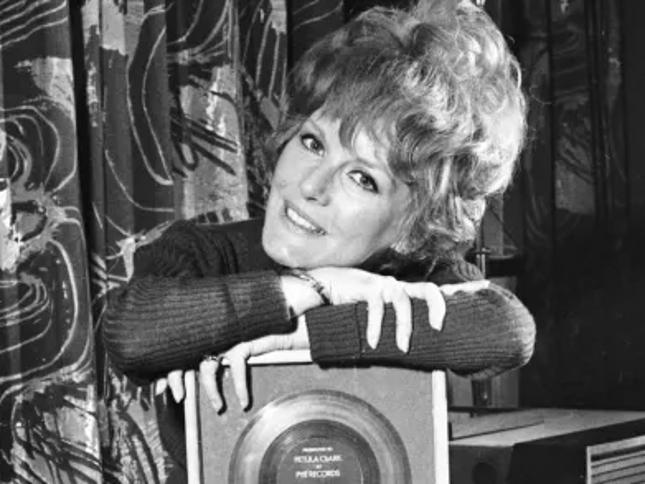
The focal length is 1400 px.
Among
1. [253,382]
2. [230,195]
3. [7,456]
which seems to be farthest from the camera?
[230,195]

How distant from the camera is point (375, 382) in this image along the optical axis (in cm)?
121

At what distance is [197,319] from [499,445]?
792mm

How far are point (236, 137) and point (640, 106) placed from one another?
0.74 metres

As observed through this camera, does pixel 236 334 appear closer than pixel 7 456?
Yes

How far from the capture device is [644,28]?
2.43 m

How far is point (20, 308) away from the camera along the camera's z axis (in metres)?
1.85

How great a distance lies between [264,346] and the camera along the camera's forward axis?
121cm

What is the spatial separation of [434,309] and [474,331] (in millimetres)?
50

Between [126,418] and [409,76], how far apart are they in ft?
2.94

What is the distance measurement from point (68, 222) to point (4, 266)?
0.12m

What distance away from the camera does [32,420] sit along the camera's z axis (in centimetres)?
188

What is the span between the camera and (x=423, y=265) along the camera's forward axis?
1.45 meters

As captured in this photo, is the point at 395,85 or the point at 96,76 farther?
the point at 96,76

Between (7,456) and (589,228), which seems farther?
(589,228)

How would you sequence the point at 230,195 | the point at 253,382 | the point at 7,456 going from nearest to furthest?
the point at 253,382, the point at 7,456, the point at 230,195

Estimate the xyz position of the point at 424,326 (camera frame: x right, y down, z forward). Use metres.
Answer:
(0.09, 0.07, 1.24)

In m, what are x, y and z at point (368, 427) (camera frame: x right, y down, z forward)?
(0.04, 0.16, 1.21)

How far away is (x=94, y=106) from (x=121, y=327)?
31.2 inches

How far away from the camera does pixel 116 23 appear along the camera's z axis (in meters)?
1.99

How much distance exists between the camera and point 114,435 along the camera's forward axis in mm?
2024

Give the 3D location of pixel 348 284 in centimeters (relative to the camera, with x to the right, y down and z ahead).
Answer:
(2, 4, 124)

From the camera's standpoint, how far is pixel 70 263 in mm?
1893
